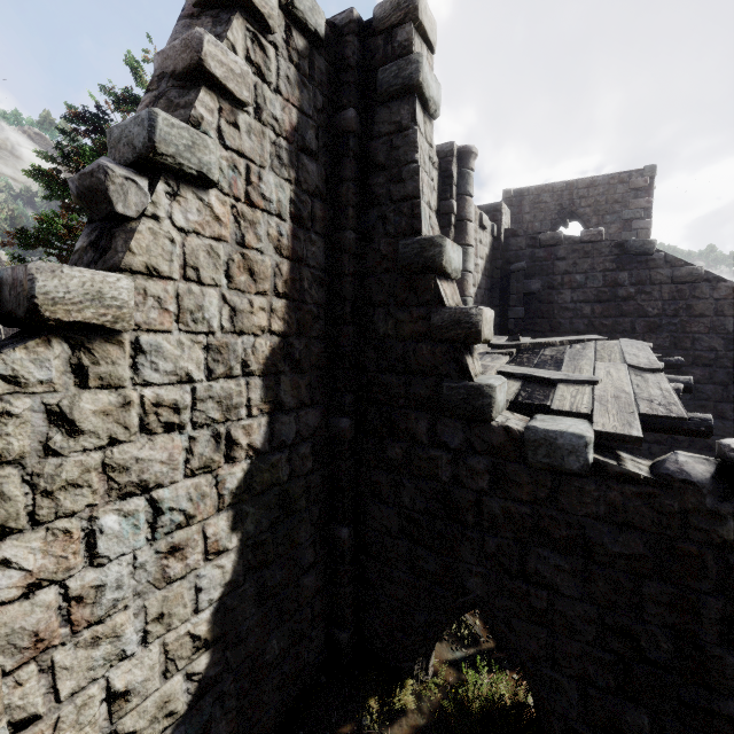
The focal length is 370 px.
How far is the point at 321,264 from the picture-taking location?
514 centimetres

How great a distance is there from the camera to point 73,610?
2805 millimetres

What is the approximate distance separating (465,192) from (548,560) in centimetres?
802

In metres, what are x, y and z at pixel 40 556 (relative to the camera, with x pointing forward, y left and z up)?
(2.62, 2.33, -1.35)

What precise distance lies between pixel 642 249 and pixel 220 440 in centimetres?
1277

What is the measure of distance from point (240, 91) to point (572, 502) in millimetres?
5623

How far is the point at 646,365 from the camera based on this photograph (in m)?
6.30

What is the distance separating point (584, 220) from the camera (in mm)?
16406

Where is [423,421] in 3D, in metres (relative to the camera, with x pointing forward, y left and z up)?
(4.98, -0.77, -0.74)

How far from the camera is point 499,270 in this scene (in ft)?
42.5

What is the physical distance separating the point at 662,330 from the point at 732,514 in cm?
949

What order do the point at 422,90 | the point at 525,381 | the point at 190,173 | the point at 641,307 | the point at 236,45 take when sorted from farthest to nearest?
the point at 641,307, the point at 525,381, the point at 422,90, the point at 236,45, the point at 190,173

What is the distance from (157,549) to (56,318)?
2.17 metres

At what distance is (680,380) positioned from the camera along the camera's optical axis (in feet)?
19.0

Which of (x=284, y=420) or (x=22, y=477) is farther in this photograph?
(x=284, y=420)

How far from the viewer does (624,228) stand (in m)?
15.8

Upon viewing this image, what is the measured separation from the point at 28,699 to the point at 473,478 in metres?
4.37

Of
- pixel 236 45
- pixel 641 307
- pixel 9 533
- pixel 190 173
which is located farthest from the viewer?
pixel 641 307

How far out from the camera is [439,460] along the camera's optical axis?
4883 mm

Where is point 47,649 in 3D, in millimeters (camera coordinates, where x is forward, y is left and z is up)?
(2676, 2329, -2061)

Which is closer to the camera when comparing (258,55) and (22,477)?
(22,477)

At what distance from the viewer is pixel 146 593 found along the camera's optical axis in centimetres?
327

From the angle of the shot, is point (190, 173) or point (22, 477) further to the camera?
point (190, 173)
